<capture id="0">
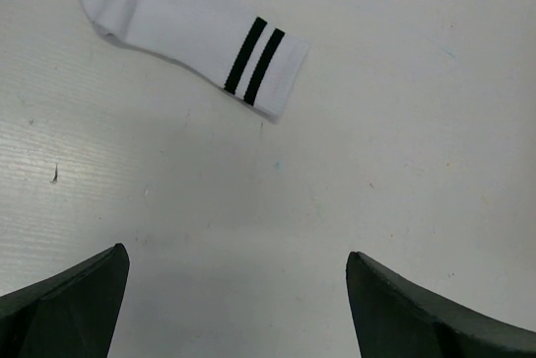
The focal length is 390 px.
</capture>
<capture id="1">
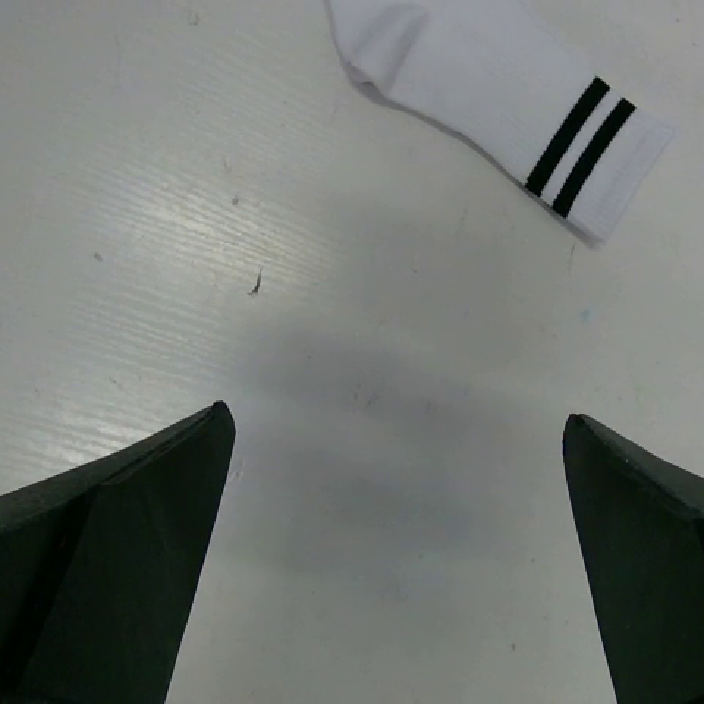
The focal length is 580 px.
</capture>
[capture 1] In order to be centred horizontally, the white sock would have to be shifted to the left.
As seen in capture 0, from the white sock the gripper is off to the right.
